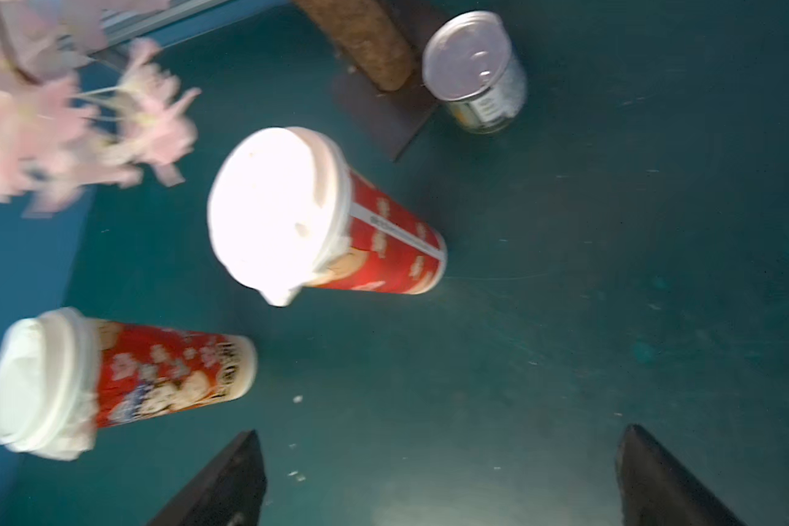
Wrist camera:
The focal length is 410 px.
What translation, sideways and vertical only, points the jaws at the white lid at (280, 193)?
Options: 8.7 centimetres right and 0.0 centimetres up | 8.7 centimetres left and 0.0 centimetres up
Answer:
8.7 centimetres left and 0.0 centimetres up
I need to know whether the can at (473, 73) is less than 10 centimetres from the hand's fingertips.
Options: No | Yes
Answer:
No
How far away from the viewer does the white lid at (280, 193) sit?
Options: 23.9 centimetres | 88.7 centimetres | 46.0 centimetres | 170.7 centimetres
Answer:
23.9 centimetres
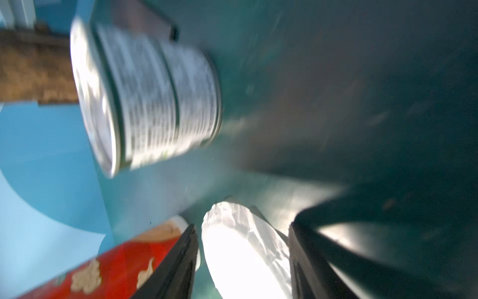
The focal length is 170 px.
What translation, sideways and vertical only, points the jaws at the white lid at (246, 250) (cm)?
Answer:
0.5 centimetres right and 1.7 centimetres down
How far away from the viewer does the white lid at (246, 250) sit?
Options: 19.6 centimetres | 10.8 centimetres | 5.9 centimetres
Answer:
10.8 centimetres
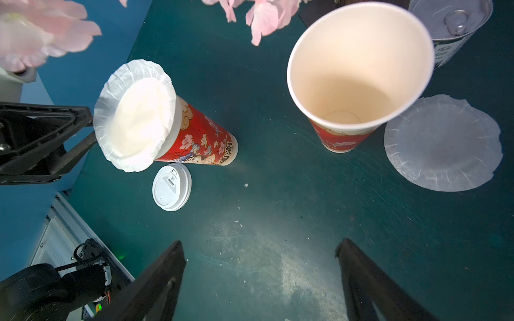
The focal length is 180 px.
What translation, sideways and vertical only, points the jaws at the tin can at (452, 19)?
Options: 22.0 centimetres right and 12.5 centimetres down | 22.0 centimetres left and 12.5 centimetres up | 22.0 centimetres left and 12.5 centimetres down | 22.0 centimetres right and 12.5 centimetres up
Answer:
22.0 centimetres right and 12.5 centimetres up
How far away from the viewer does the lid at (172, 181) sit?
Options: 18.2 centimetres | 4.7 centimetres | 35.8 centimetres | 9.3 centimetres
Answer:
35.8 centimetres
